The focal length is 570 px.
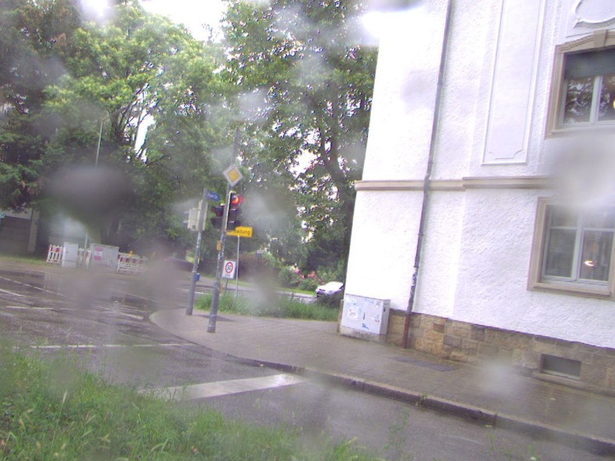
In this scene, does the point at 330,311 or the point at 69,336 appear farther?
the point at 330,311

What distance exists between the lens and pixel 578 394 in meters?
11.0

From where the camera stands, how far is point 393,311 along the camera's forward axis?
46.7 feet

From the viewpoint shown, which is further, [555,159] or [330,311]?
[330,311]

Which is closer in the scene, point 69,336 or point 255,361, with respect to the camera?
point 69,336

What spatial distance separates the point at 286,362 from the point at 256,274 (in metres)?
34.4

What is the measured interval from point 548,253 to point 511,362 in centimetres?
223

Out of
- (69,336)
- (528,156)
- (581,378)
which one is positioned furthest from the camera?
(528,156)

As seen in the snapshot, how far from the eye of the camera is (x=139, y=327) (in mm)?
11970

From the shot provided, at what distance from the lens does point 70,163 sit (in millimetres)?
30741

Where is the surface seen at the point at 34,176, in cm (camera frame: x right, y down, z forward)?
(-1526, -296, 3027)

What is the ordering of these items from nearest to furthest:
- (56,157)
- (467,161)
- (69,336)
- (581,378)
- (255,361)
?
(69,336), (255,361), (581,378), (467,161), (56,157)

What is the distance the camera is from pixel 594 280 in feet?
39.1

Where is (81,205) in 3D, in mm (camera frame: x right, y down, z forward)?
(-14662, -1626, 35465)

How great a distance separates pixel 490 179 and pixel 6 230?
42.9 m

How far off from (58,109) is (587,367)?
1122 inches

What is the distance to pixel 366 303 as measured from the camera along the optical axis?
1430cm

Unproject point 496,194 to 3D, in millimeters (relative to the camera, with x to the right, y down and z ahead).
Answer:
(3930, -722, 12897)

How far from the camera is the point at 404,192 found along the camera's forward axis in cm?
1451

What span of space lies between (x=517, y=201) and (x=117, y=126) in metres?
31.6

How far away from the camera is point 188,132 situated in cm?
3504

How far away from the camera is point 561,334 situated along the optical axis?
1178 cm

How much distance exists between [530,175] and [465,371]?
4.06 meters
